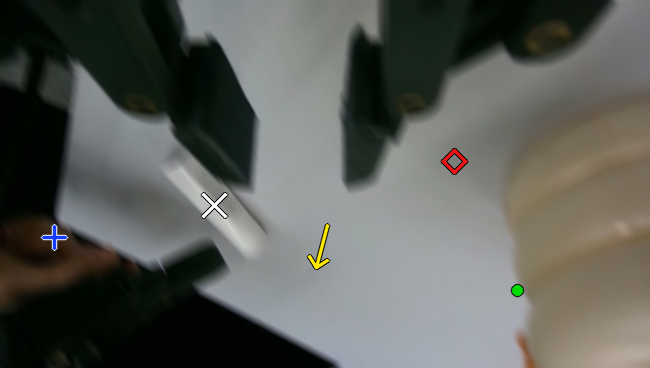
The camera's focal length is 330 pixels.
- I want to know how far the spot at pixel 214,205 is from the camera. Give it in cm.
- 23.1 cm.
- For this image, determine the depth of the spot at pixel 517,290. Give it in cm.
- 25.2 cm.
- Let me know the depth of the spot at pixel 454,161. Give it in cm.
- 18.6 cm.
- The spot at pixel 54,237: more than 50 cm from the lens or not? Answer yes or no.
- No.
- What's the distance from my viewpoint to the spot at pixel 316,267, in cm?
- 29.6 cm.
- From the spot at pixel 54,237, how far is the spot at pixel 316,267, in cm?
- 19.3 cm.
